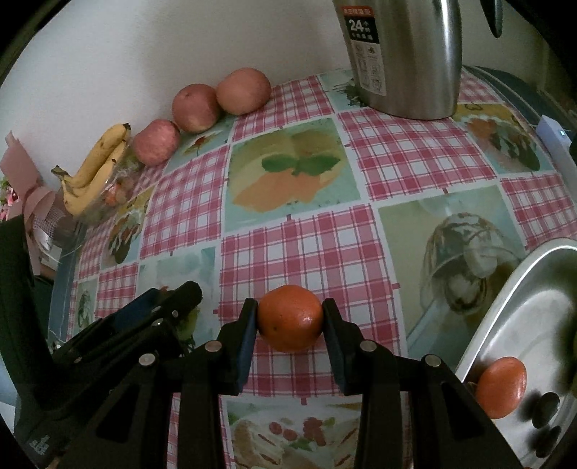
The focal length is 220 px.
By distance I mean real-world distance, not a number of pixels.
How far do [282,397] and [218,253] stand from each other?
12.1 cm

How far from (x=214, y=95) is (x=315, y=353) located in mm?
329

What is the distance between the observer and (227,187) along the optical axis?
20.3 cm

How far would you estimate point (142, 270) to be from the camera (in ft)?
0.682

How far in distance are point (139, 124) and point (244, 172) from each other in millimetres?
284

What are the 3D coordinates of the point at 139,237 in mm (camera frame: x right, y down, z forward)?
(-185, -13, 232)

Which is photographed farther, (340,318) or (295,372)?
(295,372)

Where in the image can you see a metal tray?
[541,281]

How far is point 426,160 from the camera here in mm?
144

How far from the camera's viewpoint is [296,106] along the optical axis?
22.7 centimetres

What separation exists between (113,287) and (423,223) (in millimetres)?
342

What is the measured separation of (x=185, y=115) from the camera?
24.6cm

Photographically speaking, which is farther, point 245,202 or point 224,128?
point 224,128

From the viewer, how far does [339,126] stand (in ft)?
0.619

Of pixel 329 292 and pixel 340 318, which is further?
pixel 329 292

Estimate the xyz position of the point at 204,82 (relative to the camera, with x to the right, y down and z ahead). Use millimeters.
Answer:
(-127, -255, 252)

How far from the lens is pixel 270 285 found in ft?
0.494

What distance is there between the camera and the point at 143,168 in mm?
319
